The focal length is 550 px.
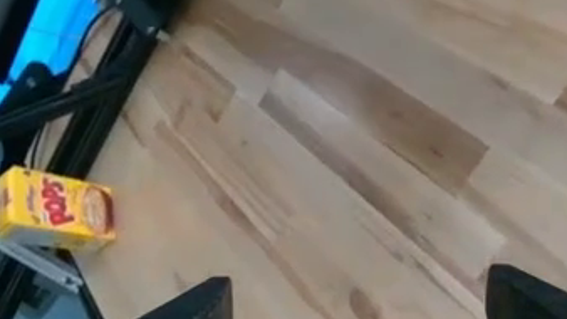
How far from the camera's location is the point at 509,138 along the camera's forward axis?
37.2 centimetres

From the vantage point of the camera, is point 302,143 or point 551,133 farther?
point 302,143

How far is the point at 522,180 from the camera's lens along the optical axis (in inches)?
14.12

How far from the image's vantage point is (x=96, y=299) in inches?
26.15

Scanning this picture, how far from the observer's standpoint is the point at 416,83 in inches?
17.05

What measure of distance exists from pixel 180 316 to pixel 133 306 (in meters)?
0.571

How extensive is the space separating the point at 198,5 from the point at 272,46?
0.500 ft

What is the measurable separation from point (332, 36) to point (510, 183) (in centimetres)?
22.1

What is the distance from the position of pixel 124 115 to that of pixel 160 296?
9.99 inches

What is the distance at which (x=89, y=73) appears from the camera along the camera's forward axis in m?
0.804

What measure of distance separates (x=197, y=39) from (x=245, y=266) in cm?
28.4

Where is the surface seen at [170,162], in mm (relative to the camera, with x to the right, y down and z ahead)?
(-129, 4, 629)

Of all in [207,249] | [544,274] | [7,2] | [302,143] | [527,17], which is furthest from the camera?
[7,2]

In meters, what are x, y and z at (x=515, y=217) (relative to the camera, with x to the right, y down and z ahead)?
(0.155, 0.039, 0.355)

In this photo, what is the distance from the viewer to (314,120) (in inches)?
19.54

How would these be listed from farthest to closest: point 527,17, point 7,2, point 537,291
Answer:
point 7,2
point 527,17
point 537,291

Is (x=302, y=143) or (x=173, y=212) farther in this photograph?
(x=173, y=212)

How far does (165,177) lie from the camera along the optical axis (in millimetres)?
627

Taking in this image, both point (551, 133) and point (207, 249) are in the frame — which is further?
point (207, 249)

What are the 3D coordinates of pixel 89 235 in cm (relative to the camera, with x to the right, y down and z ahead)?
(-22.7, 9.0, 64.2)

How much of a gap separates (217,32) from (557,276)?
0.442m

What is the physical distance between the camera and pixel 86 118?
2.439 feet

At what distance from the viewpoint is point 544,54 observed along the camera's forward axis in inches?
14.58
